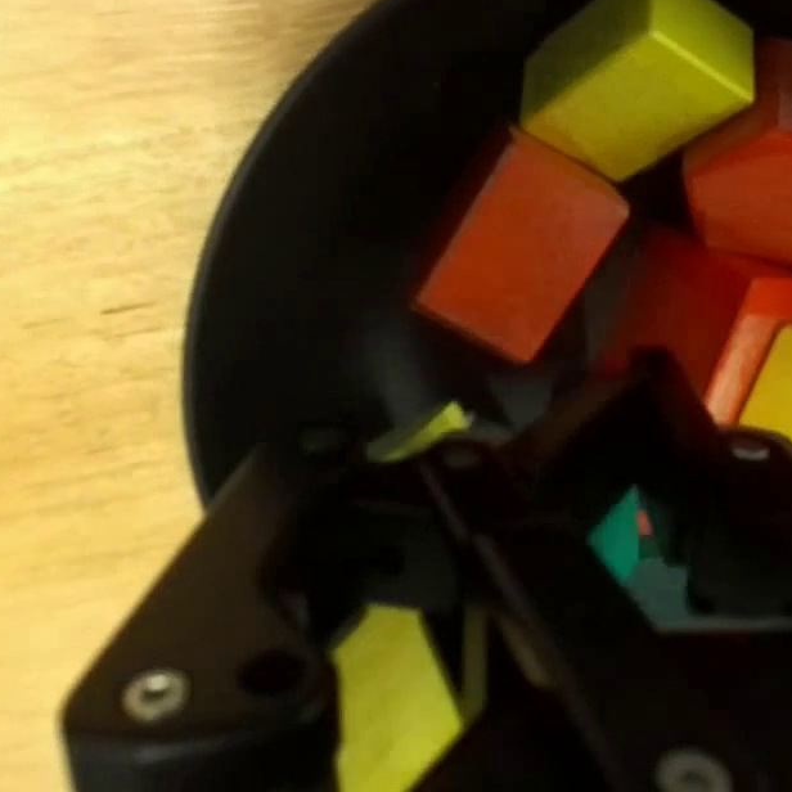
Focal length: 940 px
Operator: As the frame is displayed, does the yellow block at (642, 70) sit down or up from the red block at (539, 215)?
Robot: up
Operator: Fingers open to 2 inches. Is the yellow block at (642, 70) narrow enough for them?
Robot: yes
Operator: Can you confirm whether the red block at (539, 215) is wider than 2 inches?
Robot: no
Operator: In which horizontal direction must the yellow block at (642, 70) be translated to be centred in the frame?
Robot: left
